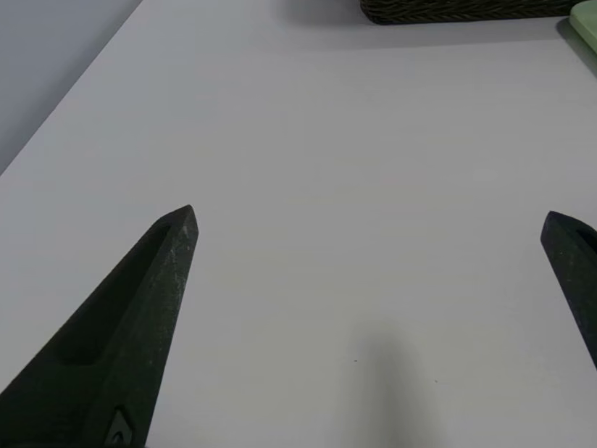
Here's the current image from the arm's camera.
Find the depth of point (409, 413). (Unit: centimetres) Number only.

17.3

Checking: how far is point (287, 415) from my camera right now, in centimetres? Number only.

17.9

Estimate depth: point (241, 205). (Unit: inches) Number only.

10.8

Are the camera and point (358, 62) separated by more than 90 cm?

no

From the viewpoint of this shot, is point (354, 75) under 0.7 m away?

yes

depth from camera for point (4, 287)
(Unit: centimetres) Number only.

24.8

